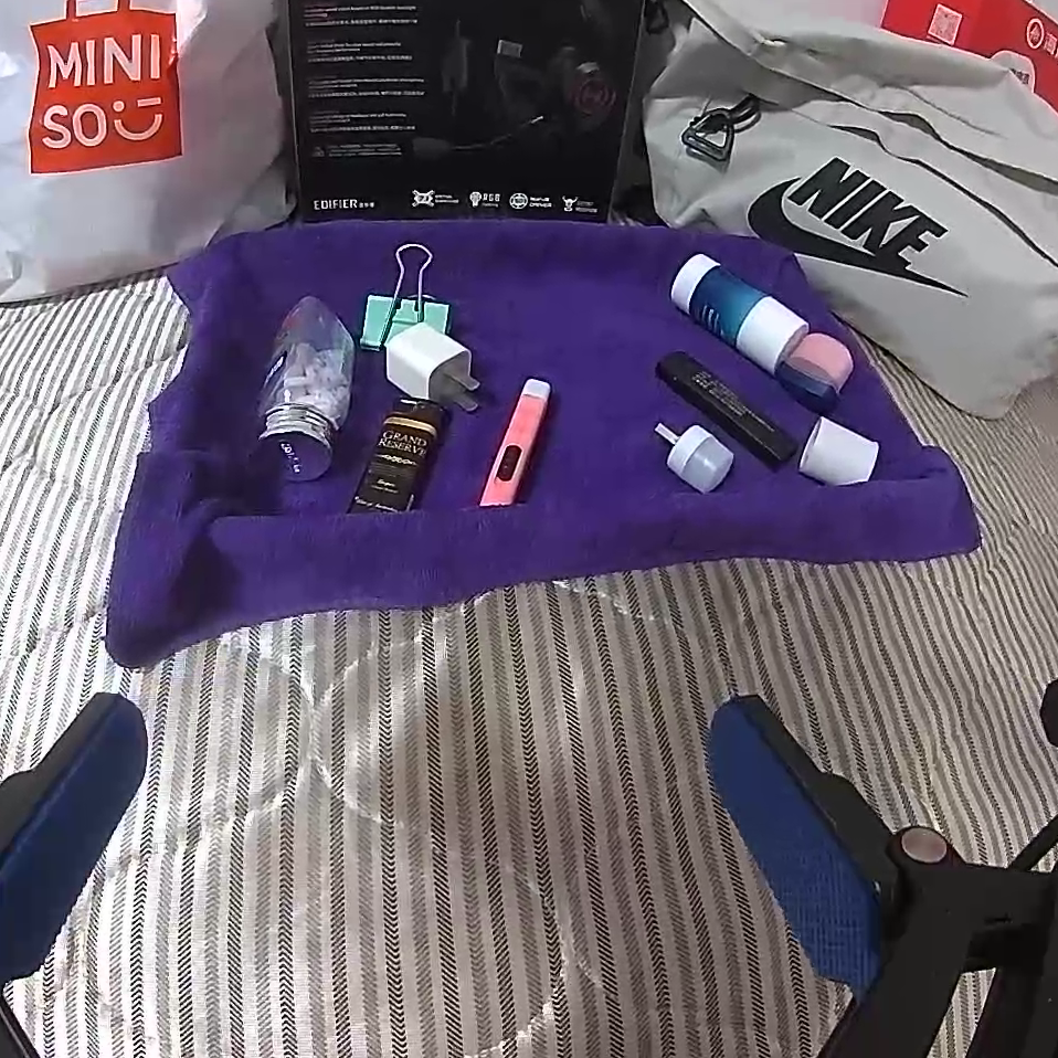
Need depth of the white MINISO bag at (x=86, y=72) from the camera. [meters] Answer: 0.260
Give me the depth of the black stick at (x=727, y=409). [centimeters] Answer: 29.7
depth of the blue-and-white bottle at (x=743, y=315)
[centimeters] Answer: 32.1
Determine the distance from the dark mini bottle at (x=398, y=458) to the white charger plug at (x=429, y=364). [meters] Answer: 0.045
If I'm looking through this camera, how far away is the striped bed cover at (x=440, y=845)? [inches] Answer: 7.6
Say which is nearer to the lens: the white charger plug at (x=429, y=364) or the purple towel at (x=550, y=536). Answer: purple towel
